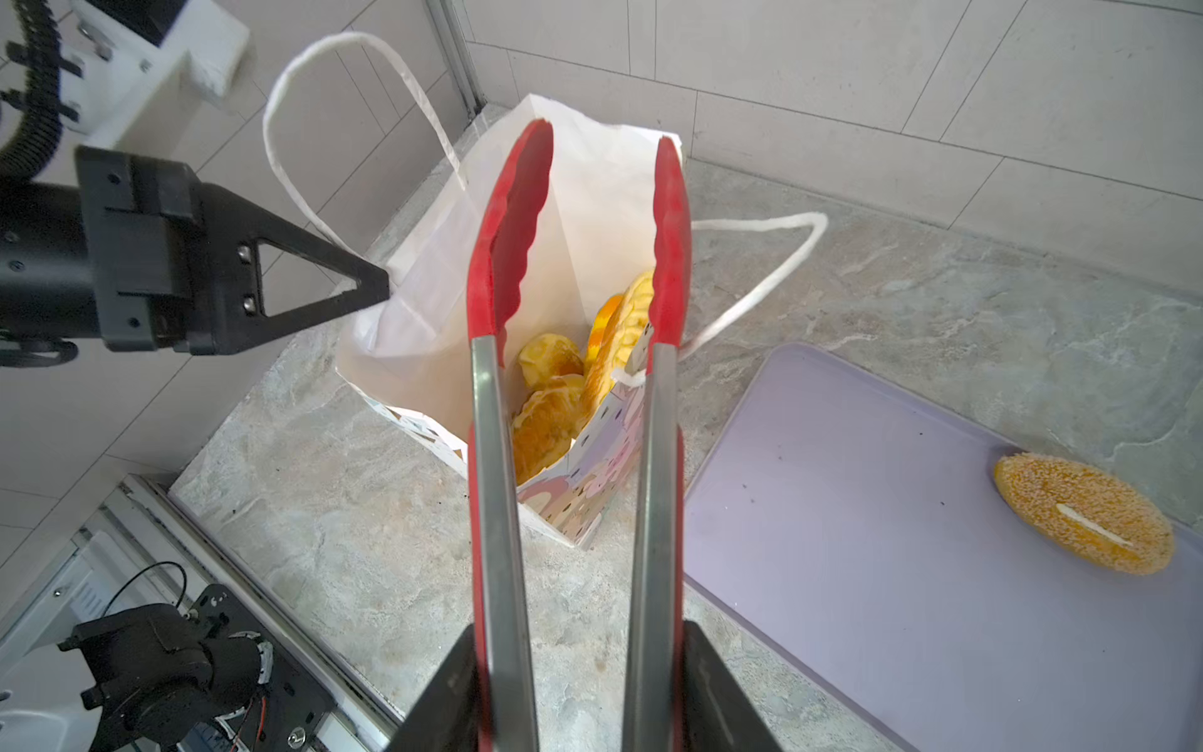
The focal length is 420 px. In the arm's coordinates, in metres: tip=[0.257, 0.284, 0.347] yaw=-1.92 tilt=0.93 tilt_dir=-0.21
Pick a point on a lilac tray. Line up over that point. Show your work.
Lilac tray: at (879, 521)
Where the gripper would land: (640, 631)
Offset right in the image ≈ 0.223 m
Offset up in the image ≈ 0.083 m
Image right, in the arm's axes = (cos(yaw), sin(yaw)) = (cos(-1.92), sin(-1.92)) = (-0.342, -0.940)
Image up, in the arm's axes = (-sin(yaw), cos(yaw)) = (0.940, -0.342)
Move = offset right × image right + offset up × image up = 0.223 × (-0.342, -0.940) + 0.083 × (0.940, -0.342) = (0.002, -0.238) m
New position = tip + move = (0.257, 0.284) + (0.002, -0.238) = (0.259, 0.046) m
Length of the move = √(0.002² + (-0.238)²) = 0.238 m
Lined up before moving (within 0.02 m)? 0.238 ≥ 0.02, so no
